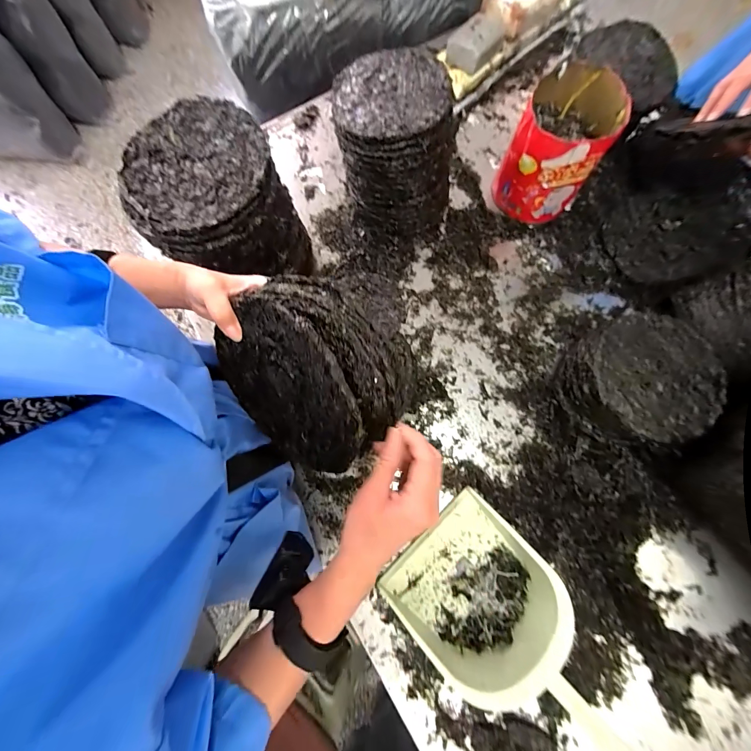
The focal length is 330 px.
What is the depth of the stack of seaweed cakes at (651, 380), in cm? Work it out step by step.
Endpoints: (554, 381), (728, 381)
Real size ≈ 29.3 cm
Size in pixels = 728 − 554 = 174 px
Distance = focal length × real size ÷ size in pixels = 330 × 29.3 ÷ 174 = 55.6 cm
